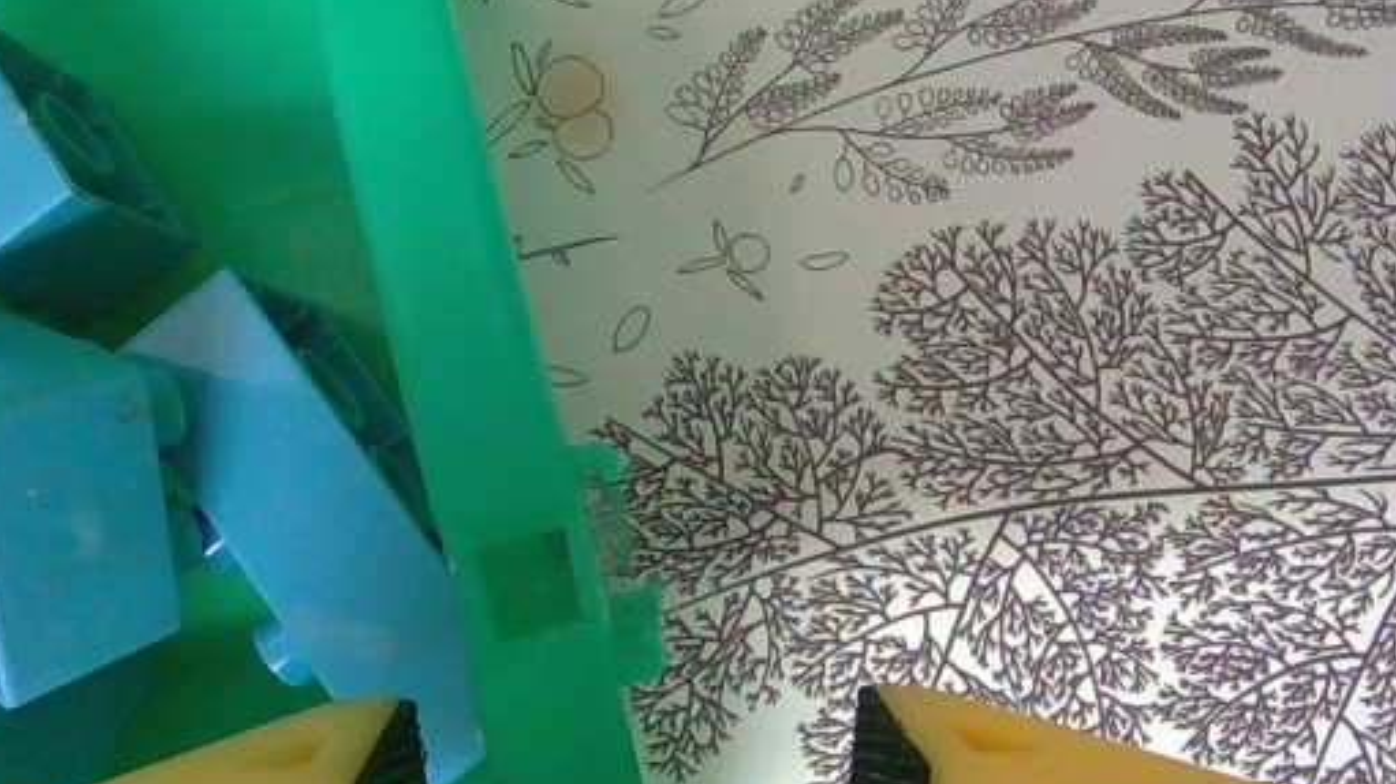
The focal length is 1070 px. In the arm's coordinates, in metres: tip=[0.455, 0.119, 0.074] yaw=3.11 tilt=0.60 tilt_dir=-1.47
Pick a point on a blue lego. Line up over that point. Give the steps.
Blue lego: pixel (25, 198)
Where the gripper would land: (639, 741)
Offset right in the picture: about -0.075 m
Offset up in the picture: about 0.059 m
Picture right, in the arm's axes = (cos(yaw), sin(yaw)) = (cos(3.11), sin(3.11)) = (-1.000, 0.032)
Picture up, in the arm's axes = (-sin(yaw), cos(yaw)) = (-0.032, -1.000)
Move = offset right * picture right + offset up * picture up = -0.075 * (-1.000, 0.032) + 0.059 * (-0.032, -1.000) = (0.073, -0.061) m
New position = tip + move = (0.455, 0.119) + (0.073, -0.061) = (0.528, 0.058) m
Length of the move = sqrt(0.073^2 + (-0.061)^2) = 0.095 m
Lined up to begin with (within 0.02 m)? 0.095 >= 0.02, so no
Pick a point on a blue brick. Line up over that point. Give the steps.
Blue brick: pixel (293, 446)
Where the gripper would land: (639, 741)
Offset right in the picture: about -0.041 m
Offset up in the picture: about 0.028 m
Picture right, in the arm's axes = (cos(yaw), sin(yaw)) = (cos(3.11), sin(3.11)) = (-1.000, 0.032)
Picture up, in the arm's axes = (-sin(yaw), cos(yaw)) = (-0.032, -1.000)
Move = offset right * picture right + offset up * picture up = -0.041 * (-1.000, 0.032) + 0.028 * (-0.032, -1.000) = (0.040, -0.029) m
New position = tip + move = (0.455, 0.119) + (0.040, -0.029) = (0.495, 0.090) m
Length of the move = sqrt(0.040^2 + (-0.029)^2) = 0.049 m
Lined up to begin with (within 0.02 m)? 0.049 >= 0.02, so no
